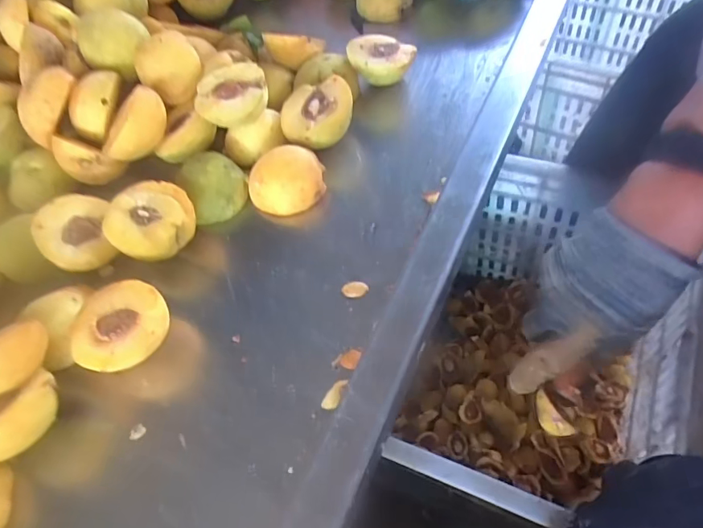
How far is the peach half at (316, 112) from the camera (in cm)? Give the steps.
Endpoints: (327, 77), (326, 148)
Actual size ≈ 6.0 cm
Size in the image = sqrt((327 - 326)^2 + (148 - 77)^2) = 71 px
Focal length ≈ 480 px
Depth = focal length * actual size / size in the image = 480 * 6.0 / 71 = 40.6 cm
